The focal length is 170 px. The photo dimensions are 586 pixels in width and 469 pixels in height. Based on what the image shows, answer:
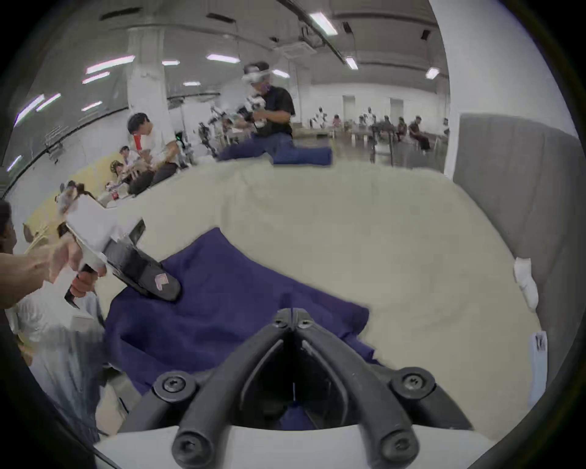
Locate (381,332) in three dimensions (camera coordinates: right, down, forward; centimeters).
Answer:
(10.8, 12.0, 17.5)

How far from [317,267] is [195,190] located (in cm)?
70.1

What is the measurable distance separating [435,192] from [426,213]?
0.788 feet

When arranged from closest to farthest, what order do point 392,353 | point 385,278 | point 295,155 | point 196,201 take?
point 392,353
point 385,278
point 196,201
point 295,155

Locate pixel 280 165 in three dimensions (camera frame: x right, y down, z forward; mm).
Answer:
(-62, -352, 840)

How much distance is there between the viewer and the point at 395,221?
1.187 ft

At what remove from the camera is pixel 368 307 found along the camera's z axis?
20.5 cm

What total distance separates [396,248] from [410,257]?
0.107ft

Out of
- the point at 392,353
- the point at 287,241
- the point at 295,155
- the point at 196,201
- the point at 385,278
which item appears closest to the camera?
the point at 392,353

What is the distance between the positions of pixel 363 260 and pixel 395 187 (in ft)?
1.325

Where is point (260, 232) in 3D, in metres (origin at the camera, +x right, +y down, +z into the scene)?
(-0.070, -0.005, 0.365)

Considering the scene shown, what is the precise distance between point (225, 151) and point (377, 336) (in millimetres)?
1585

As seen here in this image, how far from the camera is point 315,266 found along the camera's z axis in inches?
10.87

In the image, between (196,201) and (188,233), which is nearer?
(188,233)

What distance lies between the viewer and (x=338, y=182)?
57.7 centimetres

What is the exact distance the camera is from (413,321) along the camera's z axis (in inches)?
6.92

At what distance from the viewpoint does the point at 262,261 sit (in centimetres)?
29.5

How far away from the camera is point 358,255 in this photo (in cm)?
28.7

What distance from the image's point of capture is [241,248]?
32.8cm

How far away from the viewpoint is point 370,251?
0.292 metres

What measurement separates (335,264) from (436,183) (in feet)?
2.368

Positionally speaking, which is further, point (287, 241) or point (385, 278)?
point (287, 241)

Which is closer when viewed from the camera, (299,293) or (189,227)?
(299,293)
